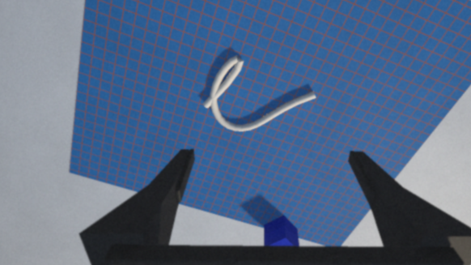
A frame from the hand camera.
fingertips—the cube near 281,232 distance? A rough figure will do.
20 centimetres.
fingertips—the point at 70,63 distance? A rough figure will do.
21 centimetres.
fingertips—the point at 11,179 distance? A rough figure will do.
34 centimetres.
